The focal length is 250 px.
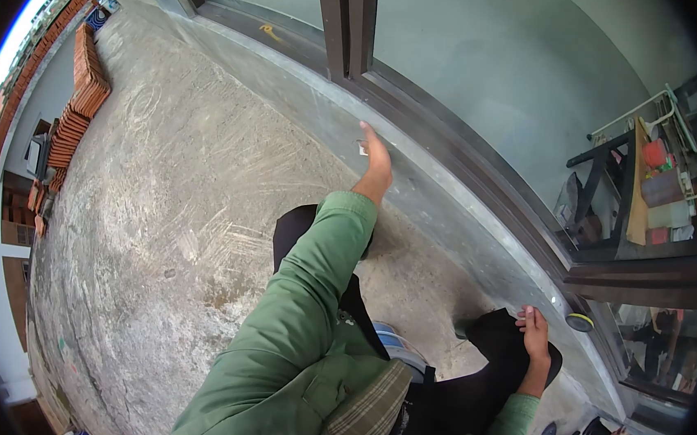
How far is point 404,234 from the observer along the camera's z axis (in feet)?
3.093

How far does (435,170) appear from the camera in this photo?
499 mm

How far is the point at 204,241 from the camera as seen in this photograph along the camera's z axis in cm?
93.7

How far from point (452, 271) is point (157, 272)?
1299 millimetres

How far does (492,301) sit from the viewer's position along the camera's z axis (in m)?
0.909

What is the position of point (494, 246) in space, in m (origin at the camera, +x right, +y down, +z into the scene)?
(0.340, 0.066, 0.515)

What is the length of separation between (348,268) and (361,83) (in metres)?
0.376

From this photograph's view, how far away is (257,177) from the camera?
0.983 m

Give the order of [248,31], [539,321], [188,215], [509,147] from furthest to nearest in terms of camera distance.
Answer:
1. [188,215]
2. [509,147]
3. [248,31]
4. [539,321]

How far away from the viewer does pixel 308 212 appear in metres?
0.454

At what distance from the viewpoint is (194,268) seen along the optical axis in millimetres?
912

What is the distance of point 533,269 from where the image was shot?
47.5cm

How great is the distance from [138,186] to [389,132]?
1.266m

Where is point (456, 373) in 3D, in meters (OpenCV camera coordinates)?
(0.467, 0.674, 0.866)

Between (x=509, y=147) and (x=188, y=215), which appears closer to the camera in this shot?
(x=509, y=147)

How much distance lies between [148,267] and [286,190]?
0.788m

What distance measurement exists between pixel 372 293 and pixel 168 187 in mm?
1043

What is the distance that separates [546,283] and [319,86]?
0.735 meters

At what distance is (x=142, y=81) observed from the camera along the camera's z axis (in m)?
1.059

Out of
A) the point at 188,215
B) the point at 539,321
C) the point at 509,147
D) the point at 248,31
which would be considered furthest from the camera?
the point at 188,215

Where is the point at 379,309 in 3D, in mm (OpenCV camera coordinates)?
(118, 347, 907)

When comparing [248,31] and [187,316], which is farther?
[187,316]
